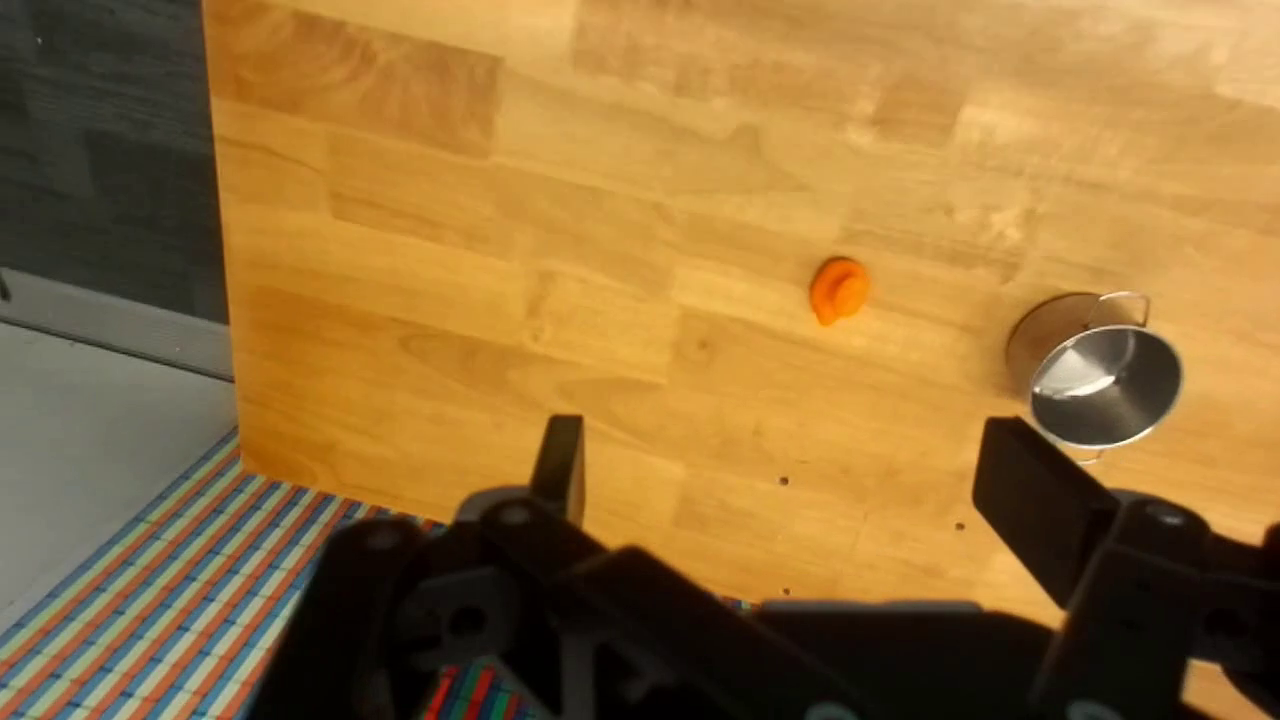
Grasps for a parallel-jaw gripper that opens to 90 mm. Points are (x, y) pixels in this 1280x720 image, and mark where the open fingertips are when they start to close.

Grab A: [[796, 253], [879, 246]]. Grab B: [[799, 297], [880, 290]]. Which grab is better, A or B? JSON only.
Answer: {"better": "B", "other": "misses"}

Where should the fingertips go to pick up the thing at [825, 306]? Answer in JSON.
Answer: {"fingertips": [[796, 327], [884, 254]]}

